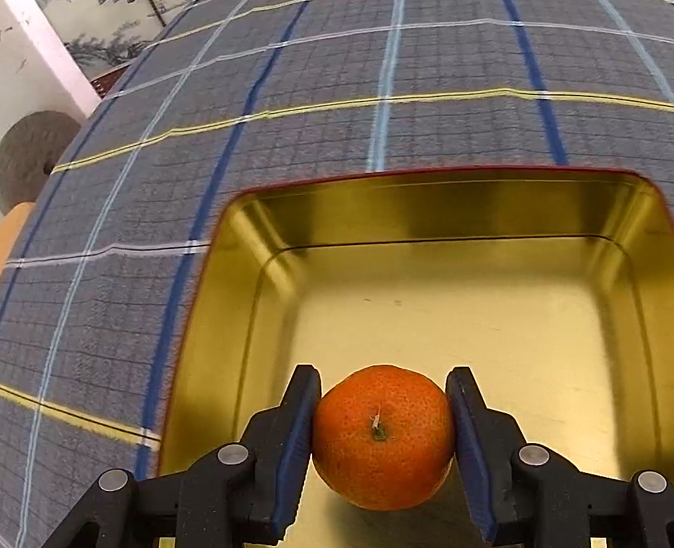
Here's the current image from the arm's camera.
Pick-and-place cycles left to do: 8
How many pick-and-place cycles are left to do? 8 cycles
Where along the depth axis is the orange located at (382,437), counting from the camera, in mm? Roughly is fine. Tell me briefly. Looking through the camera, the orange located at (382,437) is about 95 millimetres away.
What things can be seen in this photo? Orange, gold tray, checked cloth, gripper
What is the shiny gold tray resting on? The gold tray is on a grey checked cloth.
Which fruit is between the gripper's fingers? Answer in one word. Orange
